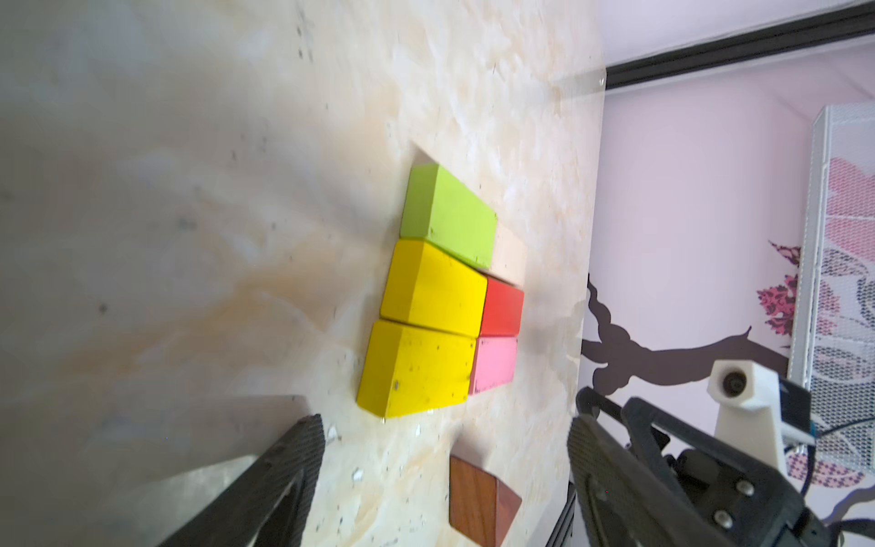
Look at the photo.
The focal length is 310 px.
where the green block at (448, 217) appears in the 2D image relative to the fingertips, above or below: above
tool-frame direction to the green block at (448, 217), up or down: up
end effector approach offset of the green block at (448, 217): 0.057 metres
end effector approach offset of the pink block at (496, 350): 0.075 metres
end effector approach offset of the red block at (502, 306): 0.087 metres
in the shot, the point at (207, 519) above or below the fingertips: below
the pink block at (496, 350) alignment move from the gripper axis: right 0.033 metres, down 0.035 metres
